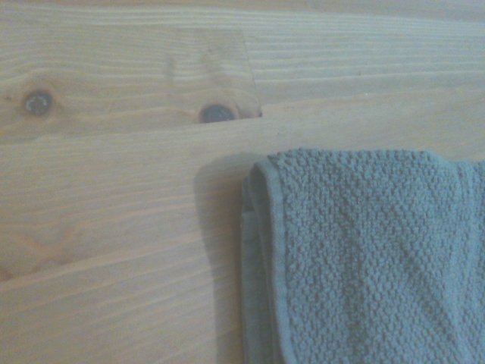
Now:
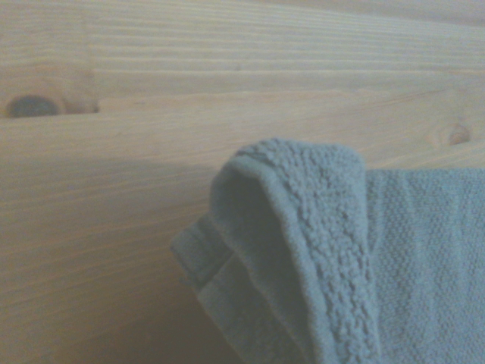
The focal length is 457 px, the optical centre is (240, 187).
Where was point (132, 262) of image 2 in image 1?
hidden
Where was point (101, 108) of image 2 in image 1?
[264, 113]
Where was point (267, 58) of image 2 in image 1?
[381, 63]
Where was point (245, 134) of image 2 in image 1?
[371, 131]
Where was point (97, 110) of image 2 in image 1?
[261, 114]
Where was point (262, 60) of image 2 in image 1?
[377, 65]
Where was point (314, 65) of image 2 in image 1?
[417, 68]
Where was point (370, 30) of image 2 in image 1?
[458, 34]
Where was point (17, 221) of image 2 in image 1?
[213, 210]
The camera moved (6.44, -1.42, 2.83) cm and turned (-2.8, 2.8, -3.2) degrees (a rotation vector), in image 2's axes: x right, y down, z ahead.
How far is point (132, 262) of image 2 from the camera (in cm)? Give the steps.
In image 1: hidden, so can't triangulate
Depth ~ 20.5 cm
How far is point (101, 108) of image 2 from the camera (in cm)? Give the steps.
In image 1: (264, 113)
Lens distortion: small
Without the rotation = (264, 113) rotated by (2.8, -2.8, 3.2) degrees = (247, 91)
Disparity in x = 247 - 101 = 146 px
Pixels from centre = 247 - 240 = 7 px
Depth = (focal length * move right - pixels from centre * move ahead) / disparity = (457 * 6.44 - 7 * 2.83) / 146 = (2943.08 - 19.81) / 146 = 2923.27 / 146 = 20.0 cm
